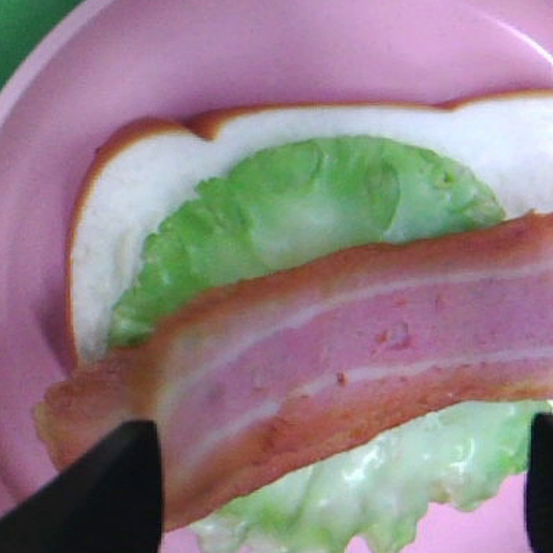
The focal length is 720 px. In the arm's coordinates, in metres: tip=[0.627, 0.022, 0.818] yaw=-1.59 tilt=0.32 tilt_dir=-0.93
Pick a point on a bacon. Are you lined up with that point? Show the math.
Bacon: at (277, 370)
Where the gripper would land: (283, 377)
Error right in the picture ≈ -0.001 m
Error up in the picture ≈ 0.002 m
Picture right, in the arm's axes = (cos(yaw), sin(yaw)) = (cos(-1.59), sin(-1.59)) = (-0.019, -1.000)
Picture up, in the arm's axes = (-sin(yaw), cos(yaw)) = (1.000, -0.019)
Move = error right × picture right + error up × picture up = -0.001 × (-0.019, -1.000) + 0.002 × (1.000, -0.019) = (0.002, 0.001) m
Target = tip + move = (0.627, 0.022) + (0.002, 0.001) = (0.629, 0.023) m
Distance to move = √(0.002² + 0.001²) = 0.002 m
Lined up (within 0.02 m)? 0.002 < 0.02, so yes
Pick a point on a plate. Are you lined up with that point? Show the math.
Plate: at (179, 38)
Where the gripper would land: (283, 377)
Error right in the picture ≈ -0.020 m
Error up in the picture ≈ 0.078 m
Picture right, in the arm's axes = (cos(yaw), sin(yaw)) = (cos(-1.59), sin(-1.59)) = (-0.019, -1.000)
Picture up, in the arm's axes = (-sin(yaw), cos(yaw)) = (1.000, -0.019)
Move = error right × picture right + error up × picture up = -0.020 × (-0.019, -1.000) + 0.078 × (1.000, -0.019) = (0.078, 0.019) m
Target = tip + move = (0.627, 0.022) + (0.078, 0.019) = (0.705, 0.041) m
Distance to move = √(0.078² + 0.019²) = 0.080 m
Lined up (within 0.02 m)? 0.080 ≥ 0.02, so no
